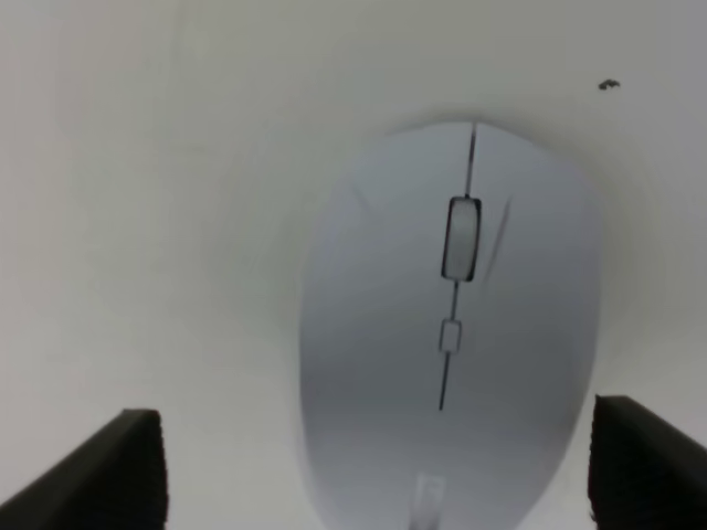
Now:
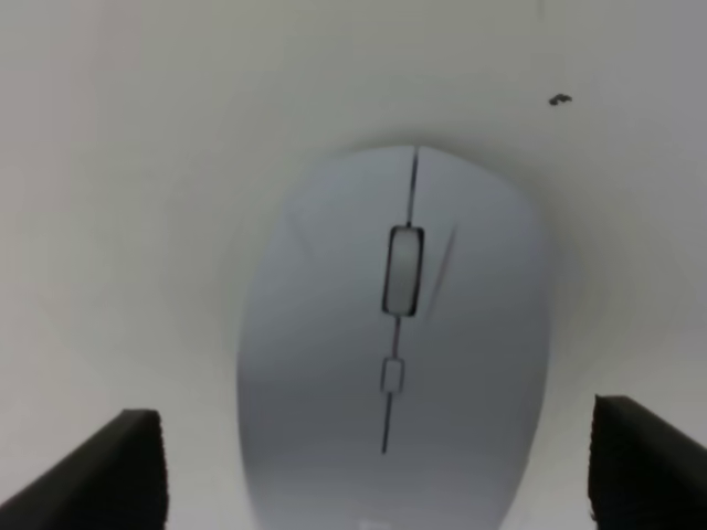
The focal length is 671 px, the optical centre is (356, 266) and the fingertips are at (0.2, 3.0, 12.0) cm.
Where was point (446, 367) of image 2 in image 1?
[500, 329]
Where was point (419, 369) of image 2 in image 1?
[476, 331]
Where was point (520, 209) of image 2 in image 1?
[570, 186]
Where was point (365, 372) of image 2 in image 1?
[424, 332]
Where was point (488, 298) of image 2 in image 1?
[541, 267]
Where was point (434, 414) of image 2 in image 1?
[486, 373]
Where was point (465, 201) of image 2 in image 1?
[520, 176]
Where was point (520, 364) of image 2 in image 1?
[568, 331]
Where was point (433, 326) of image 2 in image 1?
[490, 291]
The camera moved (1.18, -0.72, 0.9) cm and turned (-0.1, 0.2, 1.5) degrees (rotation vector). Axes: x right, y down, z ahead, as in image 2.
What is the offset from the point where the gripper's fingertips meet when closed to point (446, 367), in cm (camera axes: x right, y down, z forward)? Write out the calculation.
In image 1: (500, 329)
Lens distortion: small
Corrected for the turn = (500, 329) rotated by (0.1, -0.2, -1.5) degrees = (499, 324)
Disparity in x = 499 - 446 = 53 px
Pixels from centre = 499 - 356 = 143 px
Depth = (focal length * move right - pixels from centre * move ahead) / disparity = (671 * 1.18 - 143 * 0.9) / 53 = (791.78 - 128.7) / 53 = 663.08 / 53 = 12.5 cm
Right of the camera = (x - centre x) * depth / focal length = (446 - 356) * 12.5 / 671 = 1.7 cm
Down from the camera = (y - centre y) * depth / focal length = (367 - 266) * 12.5 / 671 = 1.9 cm
Offset = (right, down, depth) - fingertips = (1.7, 1.9, 12.5) - (0.2, 3.0, 12.0) = (1.5, -1.1, 0.5) cm
Would closing now pinch that exact spot? maybe
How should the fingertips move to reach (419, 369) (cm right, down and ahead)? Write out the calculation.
In image 1: (476, 331)
Lens distortion: small
Corrected for the turn = (476, 331) rotated by (0.1, -0.2, -1.5) degrees = (475, 327)
Disparity in x = 475 - 419 = 56 px
Pixels from centre = 475 - 356 = 119 px
Depth = (focal length * move right - pixels from centre * move ahead) / disparity = (671 * 1.18 - 119 * 0.9) / 56 = (791.78 - 107.1) / 56 = 684.68 / 56 = 12.2 cm
Right of the camera = (x - centre x) * depth / focal length = (419 - 356) * 12.2 / 671 = 1.1 cm
Down from the camera = (y - centre y) * depth / focal length = (369 - 266) * 12.2 / 671 = 1.9 cm
Offset = (right, down, depth) - fingertips = (1.1, 1.9, 12.2) - (0.2, 3.0, 12.0) = (0.9, -1.1, 0.2) cm
Would closing now pinch that exact spot? maybe
